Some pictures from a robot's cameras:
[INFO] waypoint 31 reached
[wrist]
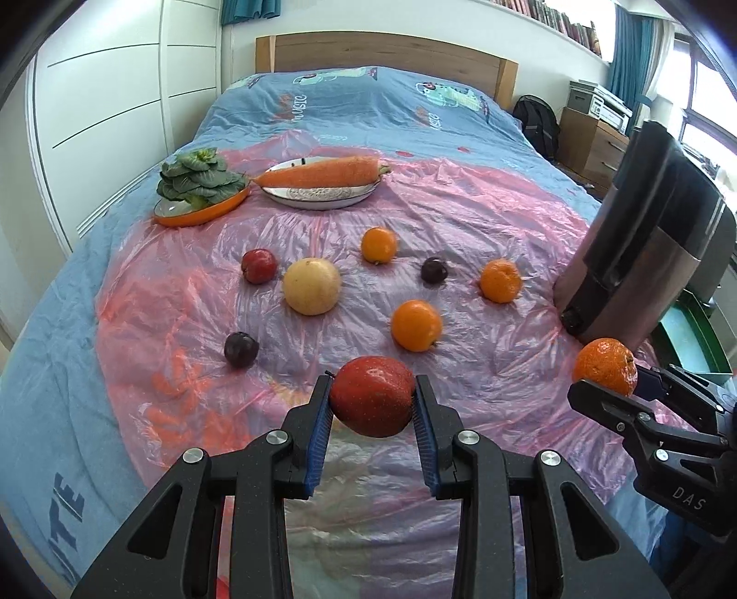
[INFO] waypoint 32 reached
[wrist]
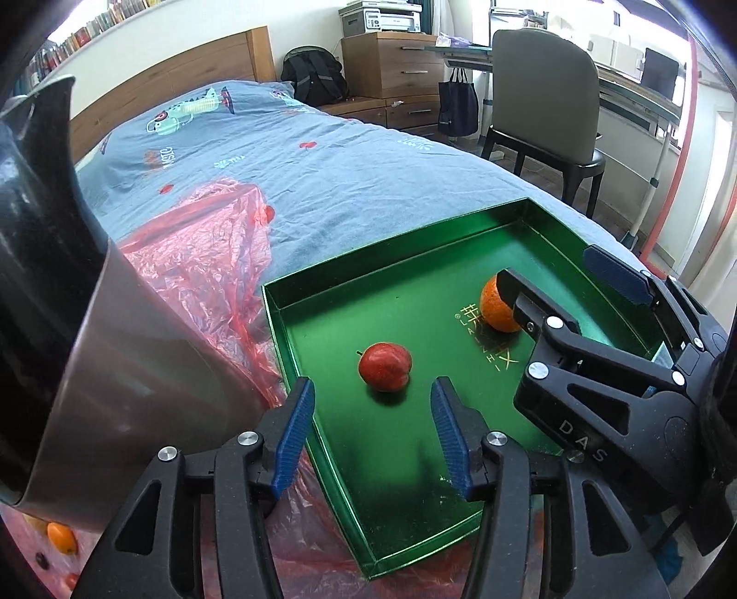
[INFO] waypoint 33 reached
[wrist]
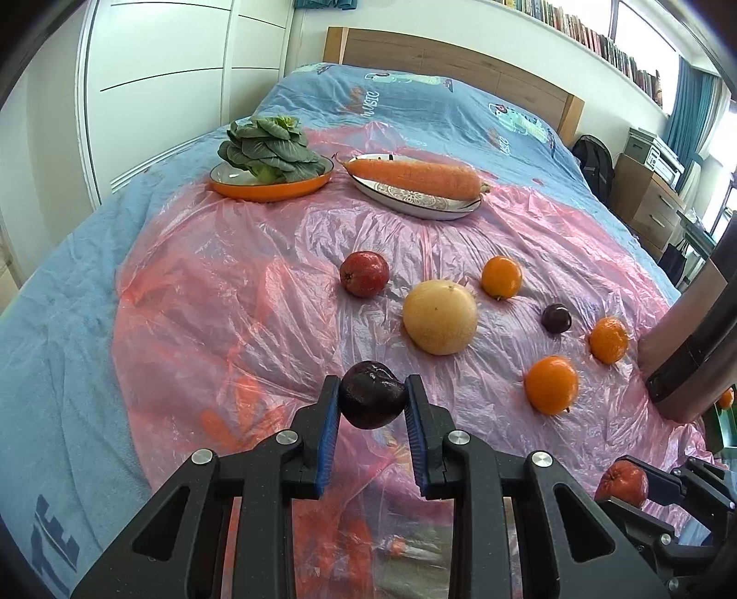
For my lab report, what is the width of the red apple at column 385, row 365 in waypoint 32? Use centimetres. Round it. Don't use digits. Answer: Three centimetres
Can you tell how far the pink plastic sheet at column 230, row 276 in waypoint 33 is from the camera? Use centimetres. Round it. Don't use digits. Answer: Eighteen centimetres
